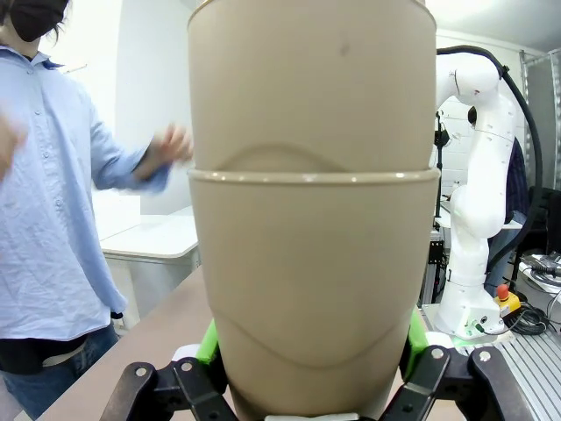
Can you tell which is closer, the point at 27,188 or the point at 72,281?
the point at 27,188

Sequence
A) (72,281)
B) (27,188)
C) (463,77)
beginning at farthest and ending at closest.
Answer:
(463,77) → (72,281) → (27,188)

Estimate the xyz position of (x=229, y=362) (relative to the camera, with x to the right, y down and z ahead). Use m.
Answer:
(-0.017, 0.047, 0.094)

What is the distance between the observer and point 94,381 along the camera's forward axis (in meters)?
0.406

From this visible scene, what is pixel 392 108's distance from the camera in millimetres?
64

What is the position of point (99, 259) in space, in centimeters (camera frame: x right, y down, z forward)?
(-37.8, 8.8, 58.1)

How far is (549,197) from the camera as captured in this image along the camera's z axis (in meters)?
2.082

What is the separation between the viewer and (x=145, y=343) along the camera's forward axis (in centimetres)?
53.5

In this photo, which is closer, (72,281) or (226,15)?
(226,15)

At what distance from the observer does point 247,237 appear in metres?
0.073

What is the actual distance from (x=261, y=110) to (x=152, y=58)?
2532 mm

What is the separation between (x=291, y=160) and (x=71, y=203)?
0.617 m

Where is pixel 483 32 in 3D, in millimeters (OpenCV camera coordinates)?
(2274, -2074, 2645)

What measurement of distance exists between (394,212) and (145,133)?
7.743 ft

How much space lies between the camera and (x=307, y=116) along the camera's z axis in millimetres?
63

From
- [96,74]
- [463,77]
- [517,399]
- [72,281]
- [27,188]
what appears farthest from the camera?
[96,74]

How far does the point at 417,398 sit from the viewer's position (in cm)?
7.3

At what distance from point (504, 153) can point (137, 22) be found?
226.2 centimetres

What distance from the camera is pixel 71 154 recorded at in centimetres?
50.7

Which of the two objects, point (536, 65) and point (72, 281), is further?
point (536, 65)

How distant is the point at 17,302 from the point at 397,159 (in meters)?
0.610

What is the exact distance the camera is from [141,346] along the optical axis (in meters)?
0.525

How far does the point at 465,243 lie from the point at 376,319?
76.6cm
